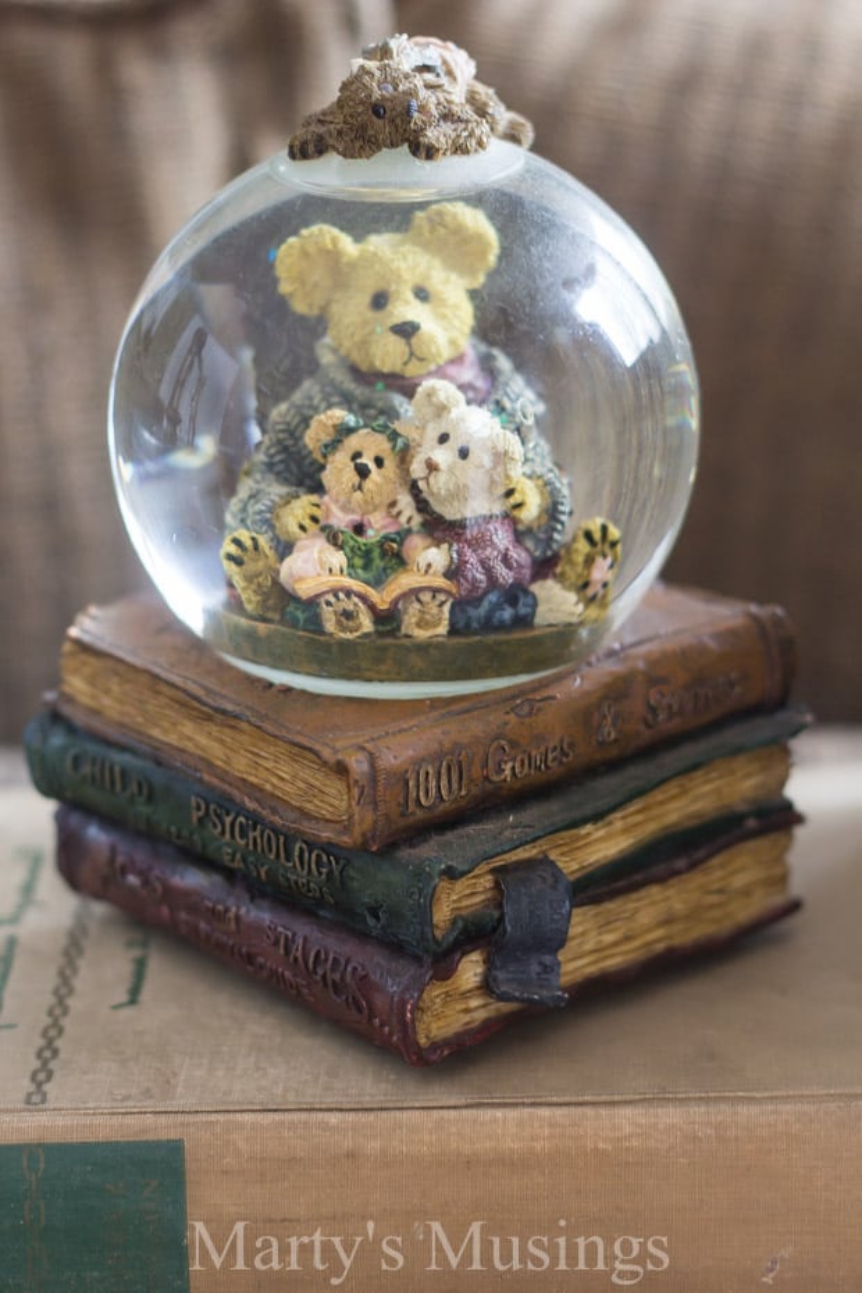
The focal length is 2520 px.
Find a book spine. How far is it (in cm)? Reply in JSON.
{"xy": [577, 722], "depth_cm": 40.7}
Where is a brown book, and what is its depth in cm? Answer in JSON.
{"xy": [430, 736], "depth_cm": 38.9}
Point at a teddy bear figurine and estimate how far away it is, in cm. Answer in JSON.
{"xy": [385, 369], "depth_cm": 39.4}
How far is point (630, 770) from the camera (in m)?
0.414
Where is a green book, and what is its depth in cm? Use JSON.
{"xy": [442, 858], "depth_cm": 38.1}
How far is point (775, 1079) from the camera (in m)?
0.389
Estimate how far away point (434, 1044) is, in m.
0.385
